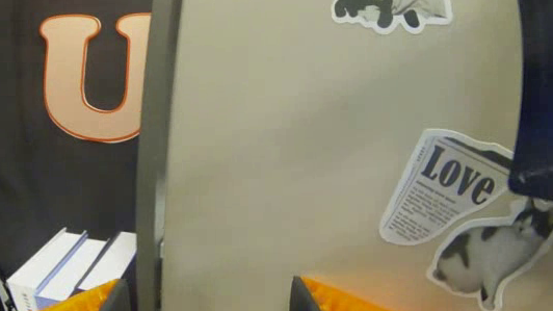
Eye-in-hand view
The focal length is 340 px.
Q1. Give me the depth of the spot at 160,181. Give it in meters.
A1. 0.223 meters

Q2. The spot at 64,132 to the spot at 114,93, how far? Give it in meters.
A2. 0.163 meters

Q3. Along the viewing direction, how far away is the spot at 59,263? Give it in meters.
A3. 0.291 meters

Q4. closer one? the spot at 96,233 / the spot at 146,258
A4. the spot at 146,258

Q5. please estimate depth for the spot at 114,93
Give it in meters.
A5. 0.610 meters

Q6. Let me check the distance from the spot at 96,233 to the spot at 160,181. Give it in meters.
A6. 0.603 meters

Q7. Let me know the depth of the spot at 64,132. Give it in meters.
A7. 0.622 meters

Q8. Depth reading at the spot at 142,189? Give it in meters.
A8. 0.225 meters

